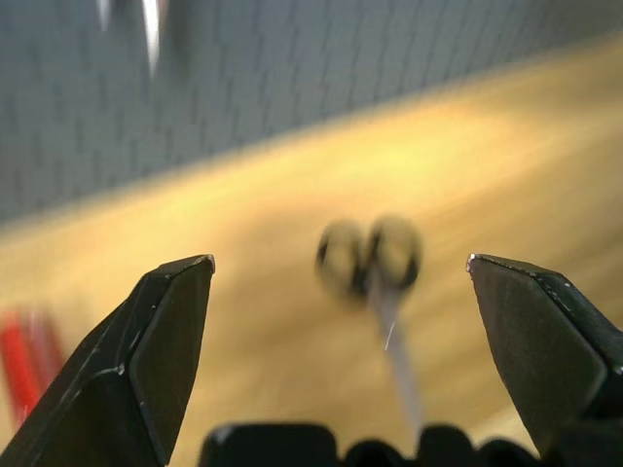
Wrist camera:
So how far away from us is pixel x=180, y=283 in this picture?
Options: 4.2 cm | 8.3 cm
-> 8.3 cm
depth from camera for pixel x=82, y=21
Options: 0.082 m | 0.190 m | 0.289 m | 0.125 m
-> 0.190 m
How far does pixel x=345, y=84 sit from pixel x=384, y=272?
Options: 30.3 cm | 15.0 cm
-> 15.0 cm
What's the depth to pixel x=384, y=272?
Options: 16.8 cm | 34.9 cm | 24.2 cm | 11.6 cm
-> 24.2 cm
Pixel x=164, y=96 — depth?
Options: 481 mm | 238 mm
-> 238 mm
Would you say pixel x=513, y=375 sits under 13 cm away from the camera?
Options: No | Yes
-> Yes
